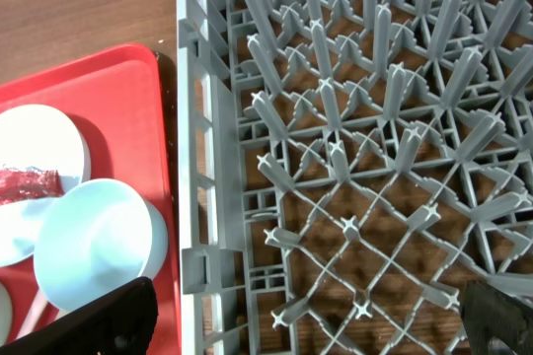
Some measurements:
### What's the distance from the claw tips to the light blue bowl at column 95, row 246 in cm? Tell me briefly.
Close to 32 cm.

